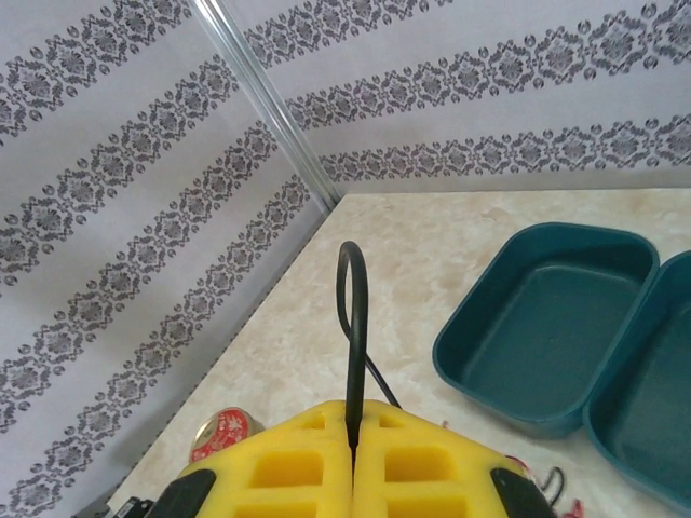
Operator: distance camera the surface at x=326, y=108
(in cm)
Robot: 78
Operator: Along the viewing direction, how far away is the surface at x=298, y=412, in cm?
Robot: 58
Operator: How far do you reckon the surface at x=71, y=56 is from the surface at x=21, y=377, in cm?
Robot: 45
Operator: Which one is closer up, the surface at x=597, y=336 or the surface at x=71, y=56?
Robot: surface at x=597, y=336
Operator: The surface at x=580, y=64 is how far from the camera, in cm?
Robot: 50
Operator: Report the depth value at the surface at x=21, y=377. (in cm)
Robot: 58
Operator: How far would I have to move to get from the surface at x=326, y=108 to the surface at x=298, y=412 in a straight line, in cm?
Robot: 53
